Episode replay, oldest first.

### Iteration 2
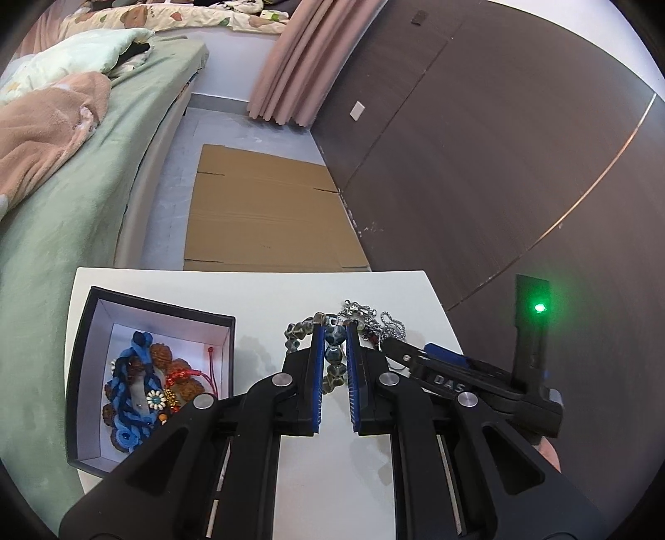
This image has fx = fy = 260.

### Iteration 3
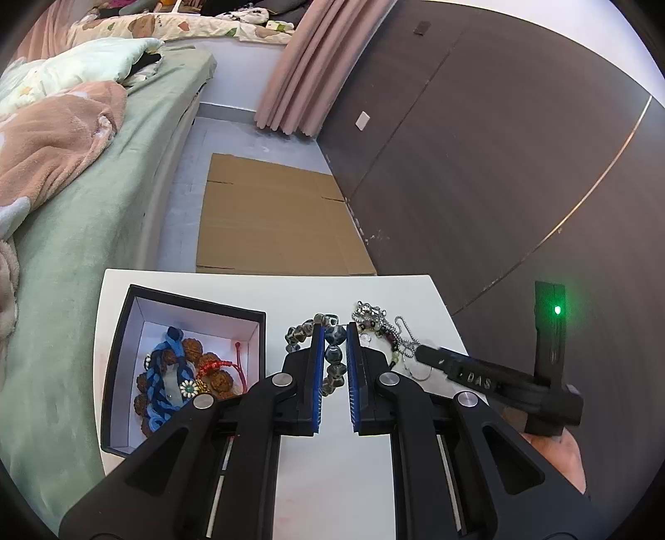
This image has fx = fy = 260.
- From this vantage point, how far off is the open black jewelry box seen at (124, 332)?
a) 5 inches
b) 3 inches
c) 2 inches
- a
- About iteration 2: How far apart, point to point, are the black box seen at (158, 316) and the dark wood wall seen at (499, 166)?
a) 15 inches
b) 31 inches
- b
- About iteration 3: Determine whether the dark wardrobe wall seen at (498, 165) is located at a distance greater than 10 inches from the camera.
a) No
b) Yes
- b
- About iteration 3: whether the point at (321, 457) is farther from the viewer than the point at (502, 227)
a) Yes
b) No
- b
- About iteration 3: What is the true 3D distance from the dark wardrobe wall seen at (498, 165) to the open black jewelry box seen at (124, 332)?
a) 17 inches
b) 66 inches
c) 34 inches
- c
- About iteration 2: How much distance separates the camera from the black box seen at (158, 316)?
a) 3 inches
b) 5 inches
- b
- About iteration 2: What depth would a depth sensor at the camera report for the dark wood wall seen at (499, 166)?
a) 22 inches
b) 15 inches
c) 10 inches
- a
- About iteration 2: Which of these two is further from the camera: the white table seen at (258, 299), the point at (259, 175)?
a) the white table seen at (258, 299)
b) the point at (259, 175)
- b
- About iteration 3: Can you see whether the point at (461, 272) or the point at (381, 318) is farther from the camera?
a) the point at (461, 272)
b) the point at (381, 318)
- a
